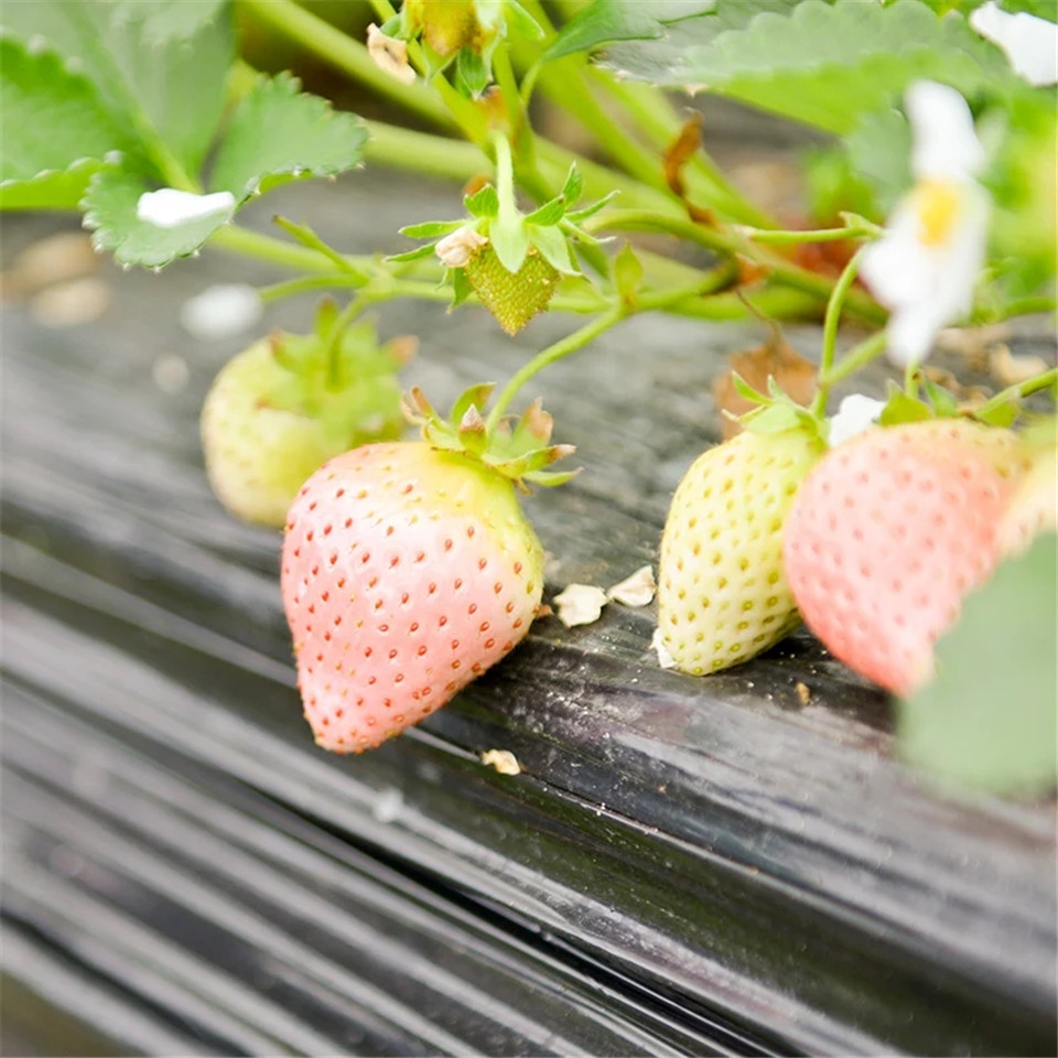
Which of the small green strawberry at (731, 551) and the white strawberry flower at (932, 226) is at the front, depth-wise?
the white strawberry flower
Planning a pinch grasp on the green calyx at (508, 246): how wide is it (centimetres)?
2.7cm
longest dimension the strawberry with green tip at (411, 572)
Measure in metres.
0.048m
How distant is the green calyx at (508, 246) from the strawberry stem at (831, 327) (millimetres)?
40mm
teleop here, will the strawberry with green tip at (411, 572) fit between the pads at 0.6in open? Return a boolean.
false
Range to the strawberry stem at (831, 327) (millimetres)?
215mm
